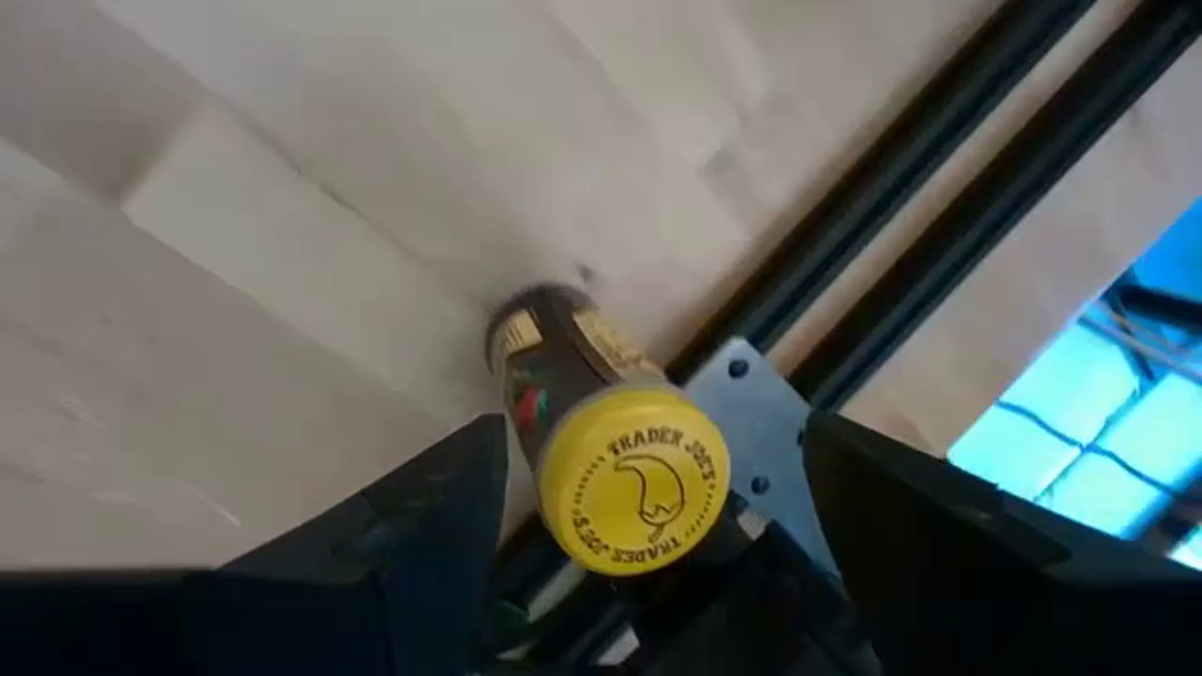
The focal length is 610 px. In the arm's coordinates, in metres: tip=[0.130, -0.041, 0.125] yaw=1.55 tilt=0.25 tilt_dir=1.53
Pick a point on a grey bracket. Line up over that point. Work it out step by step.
Grey bracket: at (754, 384)
Where the gripper would land: (532, 262)
Gap right in the image ≈ 0.091 m
Gap up in the image ≈ -0.053 m
Image right, in the arm's axes = (cos(yaw), sin(yaw)) = (cos(1.55), sin(1.55)) = (0.021, 1.000)
Image up, in the arm's axes = (-sin(yaw), cos(yaw)) = (-1.000, 0.021)
Move = gap right × image right + gap up × image up = 0.091 × (0.021, 1.000) + (-0.053) × (-1.000, 0.021) = (0.055, 0.090) m
Goal = tip + move = (0.130, -0.041) + (0.055, 0.090) = (0.185, 0.049) m
Distance to move = √(0.055² + 0.090²) = 0.105 m
Lined up before the move (within 0.02 m)? 0.105 ≥ 0.02, so no
